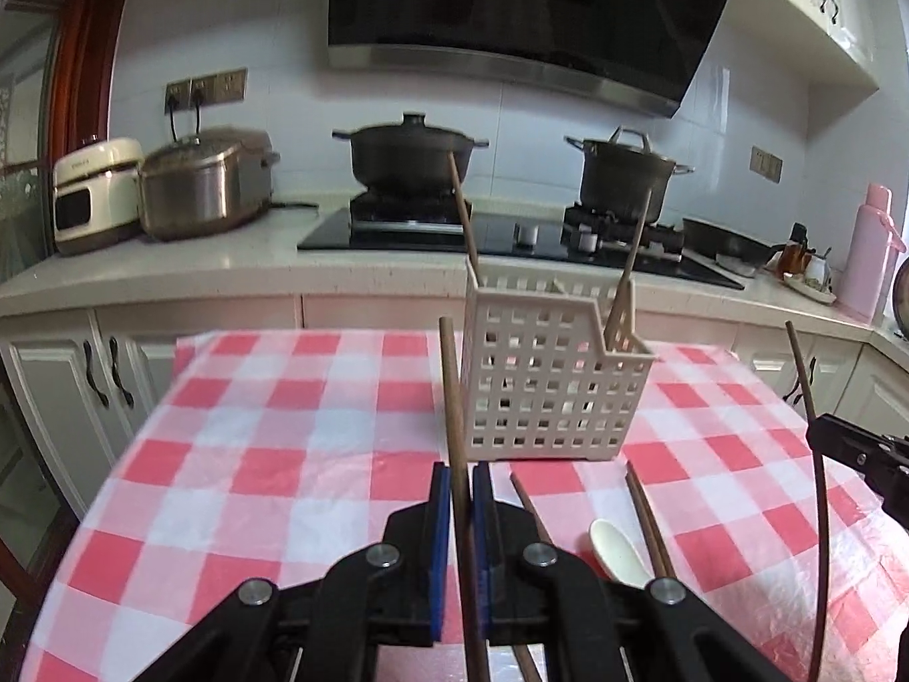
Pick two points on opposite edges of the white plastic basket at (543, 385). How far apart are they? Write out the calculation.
Actual size ≈ 15.9 cm
Opposite edges: (553, 457), (563, 269)
Size in the image = √((563 - 553)² + (457 - 269)²) = 188 px
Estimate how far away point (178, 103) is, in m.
0.74
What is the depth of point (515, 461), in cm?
34.0
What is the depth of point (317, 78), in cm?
79.7
